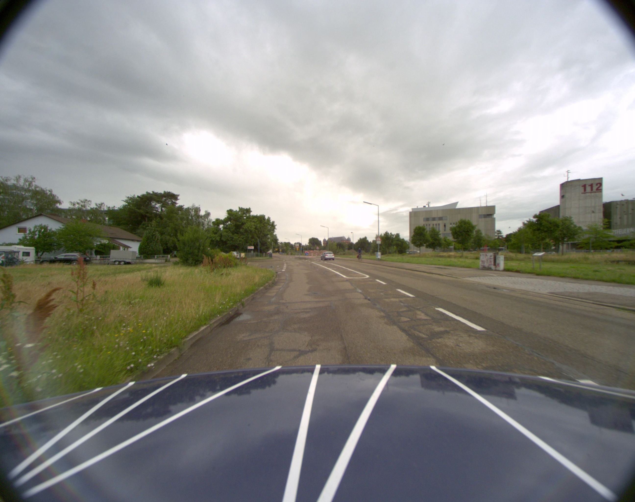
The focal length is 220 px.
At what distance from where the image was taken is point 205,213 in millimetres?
76757

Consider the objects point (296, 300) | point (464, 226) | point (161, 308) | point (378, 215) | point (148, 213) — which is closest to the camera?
point (161, 308)

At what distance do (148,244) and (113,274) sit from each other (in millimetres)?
24114

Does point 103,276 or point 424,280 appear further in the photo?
point 103,276

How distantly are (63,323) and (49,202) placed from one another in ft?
283

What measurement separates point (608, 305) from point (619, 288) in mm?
4159

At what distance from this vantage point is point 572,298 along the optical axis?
7.02m

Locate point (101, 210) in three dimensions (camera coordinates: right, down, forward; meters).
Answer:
(-76.25, -14.91, 78.15)

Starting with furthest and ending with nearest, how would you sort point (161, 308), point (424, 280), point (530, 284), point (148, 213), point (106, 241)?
point (148, 213) → point (106, 241) → point (424, 280) → point (530, 284) → point (161, 308)

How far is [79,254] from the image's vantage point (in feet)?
118

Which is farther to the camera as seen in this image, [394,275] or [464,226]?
[464,226]

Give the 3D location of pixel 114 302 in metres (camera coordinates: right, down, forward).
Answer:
(-4.81, 1.15, 5.25)

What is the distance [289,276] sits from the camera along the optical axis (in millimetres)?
15310

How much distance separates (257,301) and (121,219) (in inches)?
3258

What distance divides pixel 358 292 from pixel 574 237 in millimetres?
45508

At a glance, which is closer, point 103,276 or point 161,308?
point 161,308

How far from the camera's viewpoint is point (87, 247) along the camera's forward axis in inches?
1311

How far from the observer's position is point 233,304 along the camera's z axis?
6.47 meters

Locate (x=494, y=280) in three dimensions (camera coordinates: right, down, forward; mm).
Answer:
(8918, 1335, 11281)

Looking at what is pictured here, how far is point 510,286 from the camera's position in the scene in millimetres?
9561

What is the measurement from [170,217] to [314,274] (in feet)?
206

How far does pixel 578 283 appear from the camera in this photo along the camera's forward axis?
31.5 feet

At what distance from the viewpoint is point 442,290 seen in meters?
9.19
